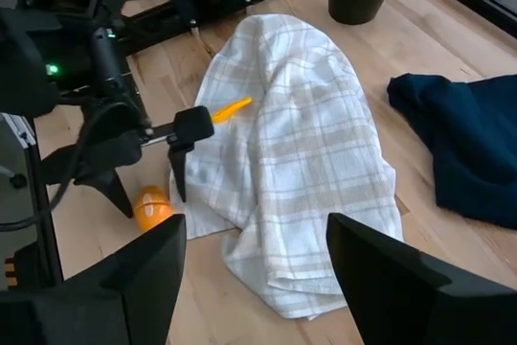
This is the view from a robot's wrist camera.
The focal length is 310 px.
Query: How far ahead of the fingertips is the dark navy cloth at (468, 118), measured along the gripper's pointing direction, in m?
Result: 0.279 m
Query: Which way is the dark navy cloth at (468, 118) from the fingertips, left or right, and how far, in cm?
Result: Right by 27.9 cm
